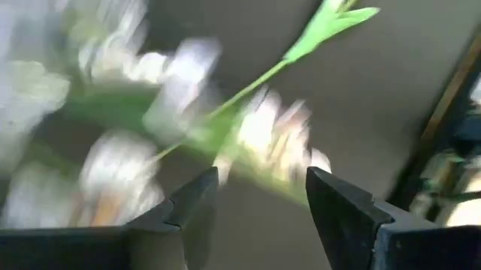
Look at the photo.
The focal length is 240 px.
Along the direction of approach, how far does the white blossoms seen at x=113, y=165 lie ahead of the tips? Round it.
10 centimetres
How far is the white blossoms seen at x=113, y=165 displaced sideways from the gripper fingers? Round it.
left by 13 centimetres
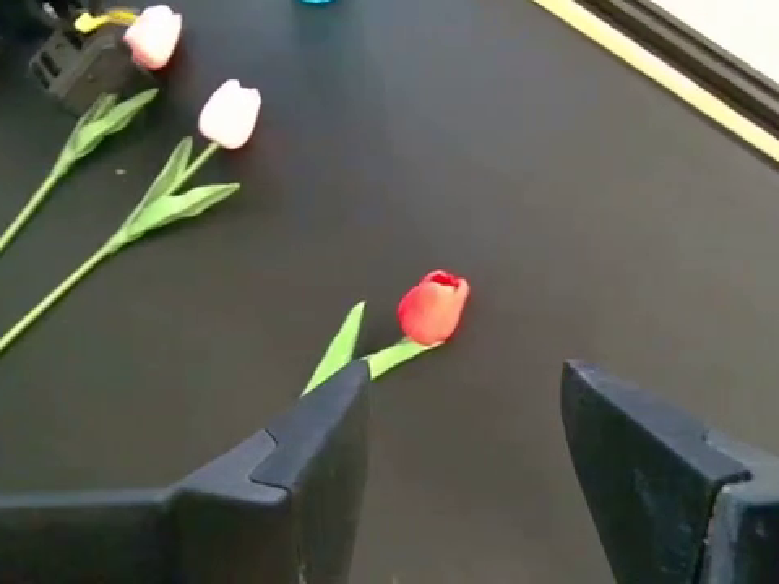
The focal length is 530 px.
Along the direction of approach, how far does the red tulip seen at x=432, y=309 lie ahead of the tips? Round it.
19 centimetres
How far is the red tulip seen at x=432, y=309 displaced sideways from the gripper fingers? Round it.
left by 1 centimetre
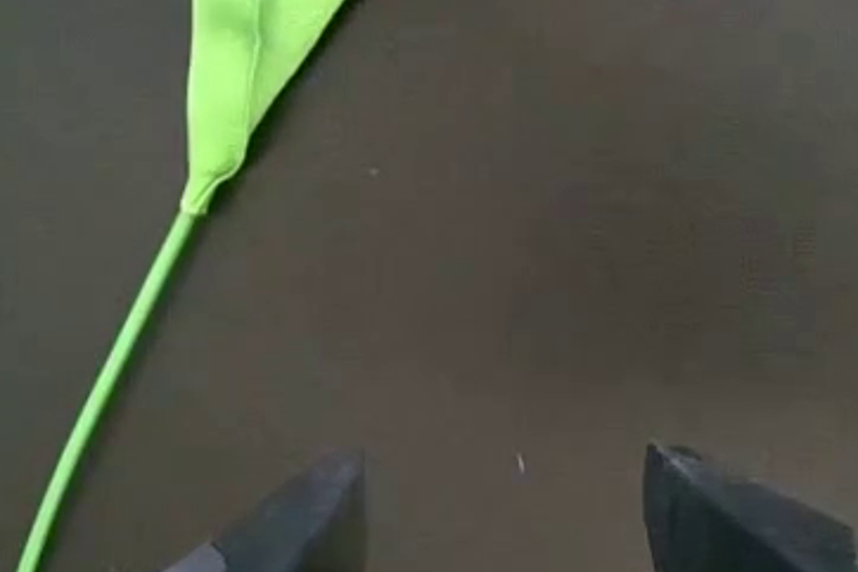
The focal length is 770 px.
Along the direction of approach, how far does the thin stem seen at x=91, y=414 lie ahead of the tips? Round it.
11 centimetres
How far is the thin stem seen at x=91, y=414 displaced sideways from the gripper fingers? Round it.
left by 12 centimetres
